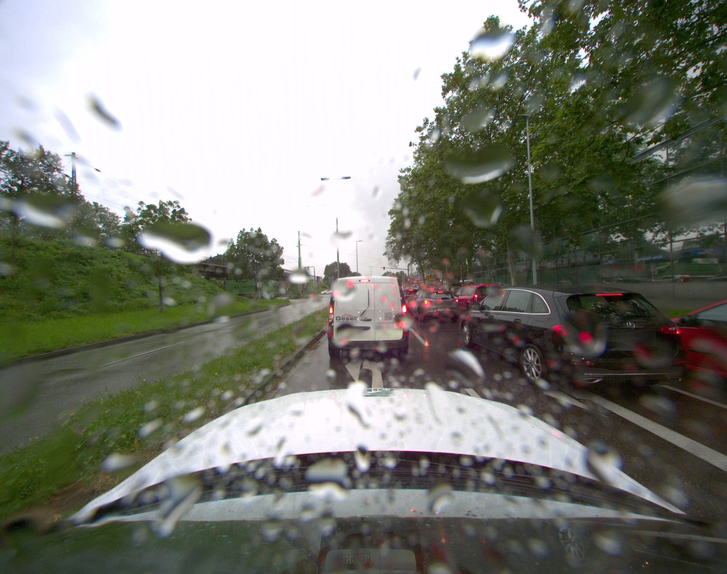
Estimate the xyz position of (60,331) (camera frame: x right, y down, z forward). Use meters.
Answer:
(-11.24, 1.68, 9.91)

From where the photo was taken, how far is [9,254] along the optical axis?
17.3m

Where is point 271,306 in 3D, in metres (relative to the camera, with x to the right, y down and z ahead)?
(-9.46, 2.04, 26.48)

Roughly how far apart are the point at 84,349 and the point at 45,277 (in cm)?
1327

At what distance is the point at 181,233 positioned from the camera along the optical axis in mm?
18068

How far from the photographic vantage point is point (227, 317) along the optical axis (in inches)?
714

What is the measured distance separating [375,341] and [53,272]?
23217 mm

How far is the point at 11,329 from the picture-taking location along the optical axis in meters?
10.7

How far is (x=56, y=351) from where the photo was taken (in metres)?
8.28

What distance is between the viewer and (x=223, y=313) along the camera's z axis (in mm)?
19041

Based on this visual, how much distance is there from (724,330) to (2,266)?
29710 mm

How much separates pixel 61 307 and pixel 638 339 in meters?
23.3

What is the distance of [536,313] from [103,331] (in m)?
14.9

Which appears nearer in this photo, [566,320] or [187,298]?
[566,320]

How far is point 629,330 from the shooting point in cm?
354

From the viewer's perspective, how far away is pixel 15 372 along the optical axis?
743cm

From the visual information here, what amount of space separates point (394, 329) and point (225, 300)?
96.4 ft

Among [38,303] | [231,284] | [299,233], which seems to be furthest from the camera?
[299,233]

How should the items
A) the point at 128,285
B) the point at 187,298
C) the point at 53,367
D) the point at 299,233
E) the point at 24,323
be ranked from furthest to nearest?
the point at 299,233 > the point at 187,298 > the point at 128,285 > the point at 24,323 > the point at 53,367

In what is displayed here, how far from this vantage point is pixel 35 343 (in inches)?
343

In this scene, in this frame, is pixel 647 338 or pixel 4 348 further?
pixel 4 348

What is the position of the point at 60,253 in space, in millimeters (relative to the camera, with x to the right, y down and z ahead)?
(-22936, -2348, 20259)
